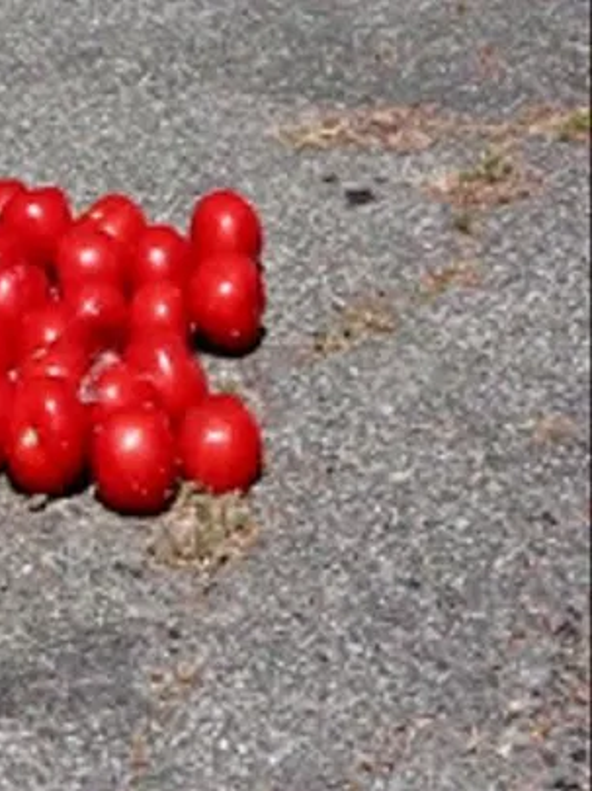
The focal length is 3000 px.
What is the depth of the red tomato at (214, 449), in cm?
498.0
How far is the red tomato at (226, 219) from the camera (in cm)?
559.4
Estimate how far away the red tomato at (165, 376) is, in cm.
516.0
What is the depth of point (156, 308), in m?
5.371
